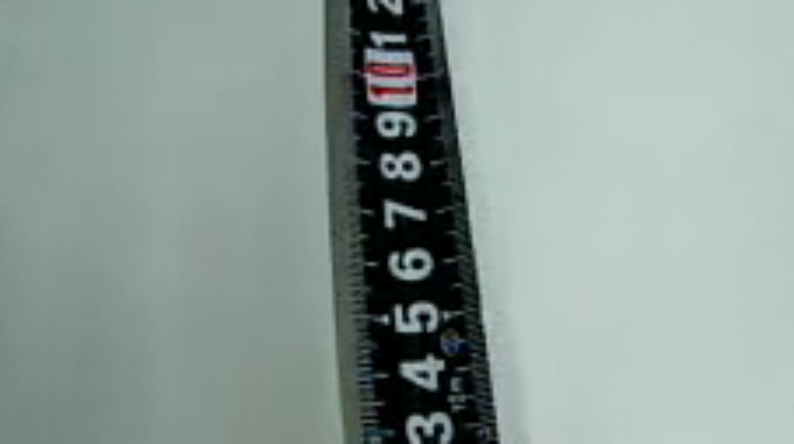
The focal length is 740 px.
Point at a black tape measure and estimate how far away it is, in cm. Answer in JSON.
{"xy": [417, 361], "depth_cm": 12.1}
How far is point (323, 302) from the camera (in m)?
0.15
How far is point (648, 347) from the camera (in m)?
0.14
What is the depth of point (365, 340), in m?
0.12
